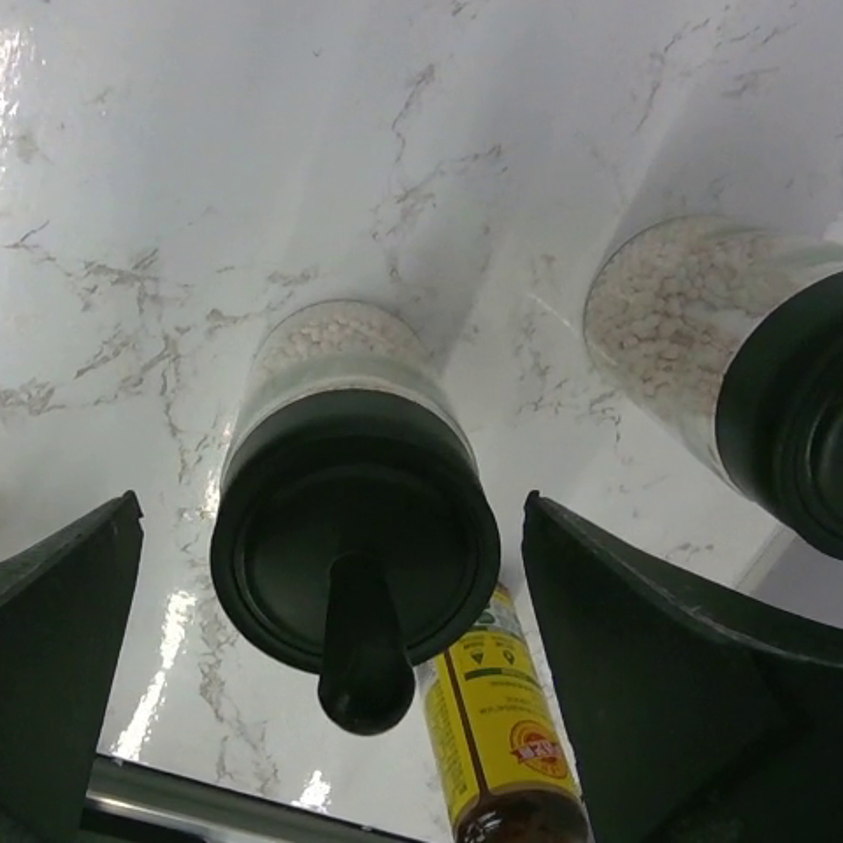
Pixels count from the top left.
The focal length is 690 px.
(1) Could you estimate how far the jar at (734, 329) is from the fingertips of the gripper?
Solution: 102 mm
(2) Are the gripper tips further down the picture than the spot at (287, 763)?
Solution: no
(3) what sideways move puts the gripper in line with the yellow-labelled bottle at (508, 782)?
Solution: 47 mm right
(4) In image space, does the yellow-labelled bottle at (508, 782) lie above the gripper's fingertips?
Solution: no
